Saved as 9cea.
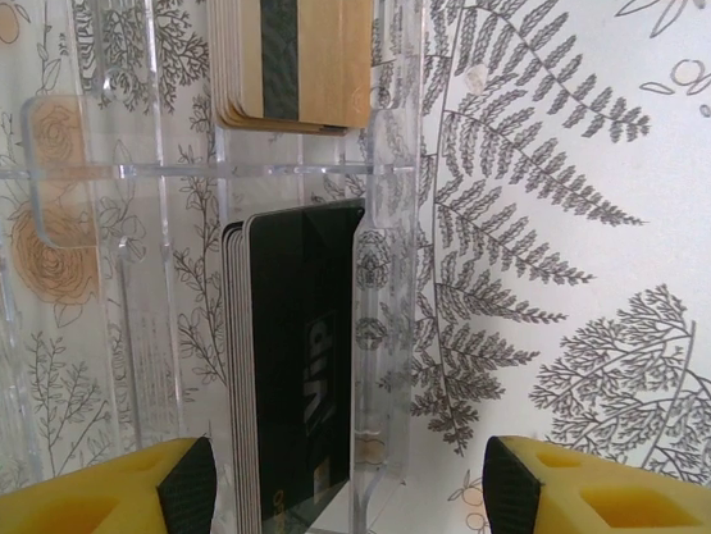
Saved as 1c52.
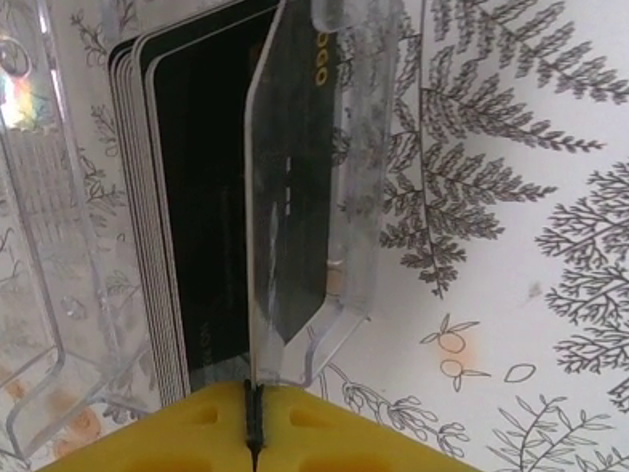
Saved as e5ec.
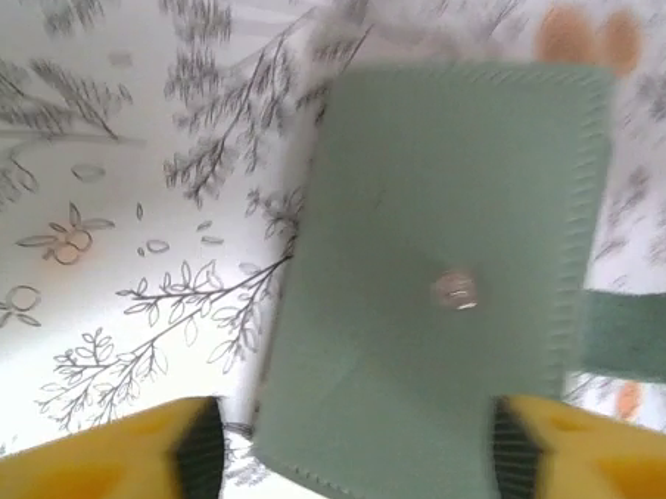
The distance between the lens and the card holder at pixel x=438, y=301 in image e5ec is 5.1 inches.
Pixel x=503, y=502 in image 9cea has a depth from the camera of 3.3 inches.
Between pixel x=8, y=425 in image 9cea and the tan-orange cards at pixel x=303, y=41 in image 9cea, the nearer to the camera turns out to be the tan-orange cards at pixel x=303, y=41 in image 9cea.
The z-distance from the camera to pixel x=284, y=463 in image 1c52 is 2.8 inches.
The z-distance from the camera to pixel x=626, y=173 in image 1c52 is 5.0 inches.
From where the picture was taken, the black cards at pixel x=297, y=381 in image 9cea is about 4.6 inches away.
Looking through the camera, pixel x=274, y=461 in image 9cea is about 4.4 inches away.
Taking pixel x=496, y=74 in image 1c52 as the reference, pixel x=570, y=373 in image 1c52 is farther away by 1.3 inches.
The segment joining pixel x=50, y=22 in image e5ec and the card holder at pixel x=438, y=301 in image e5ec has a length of 4.1 inches.
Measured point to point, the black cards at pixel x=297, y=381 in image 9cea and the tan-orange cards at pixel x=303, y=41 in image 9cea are 2.9 inches apart.
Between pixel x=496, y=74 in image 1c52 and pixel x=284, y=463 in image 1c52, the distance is 3.5 inches.
